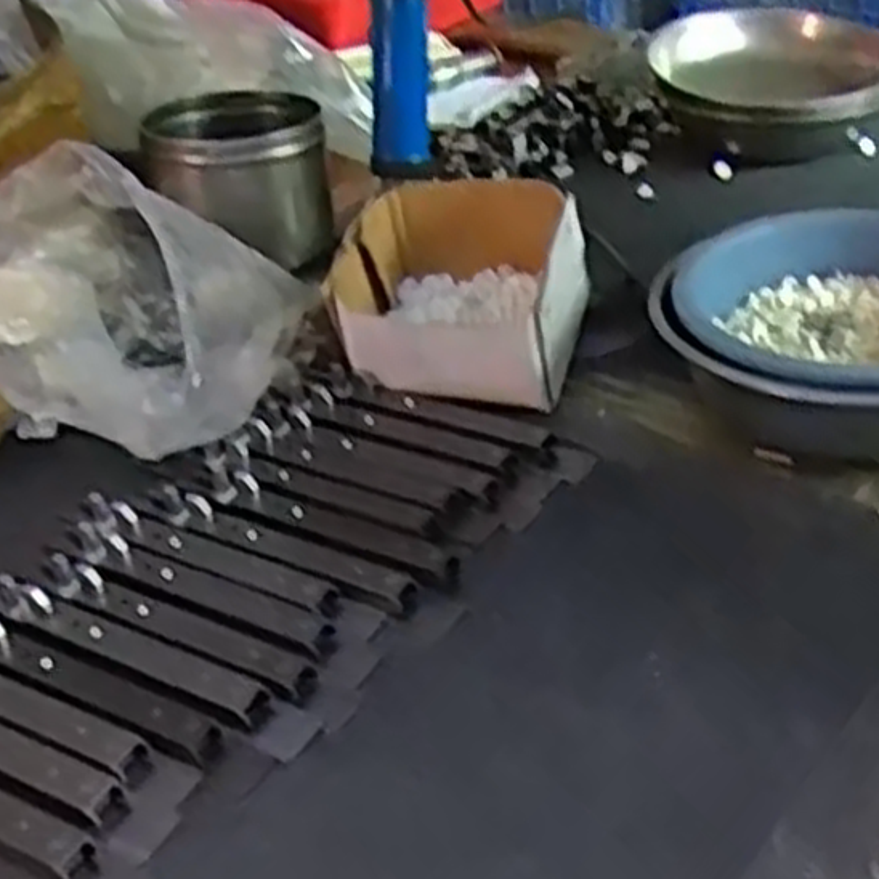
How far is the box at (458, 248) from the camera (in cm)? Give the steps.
Endpoints: (322, 292), (589, 292)
Actual size ≈ 16.5 cm
Size in pixels = 589 - 322 = 267 px
Focal length ≈ 1230 px
Distance from the camera = focal length * actual size / size in pixels = 1230 * 16.5 / 267 = 76.0 cm
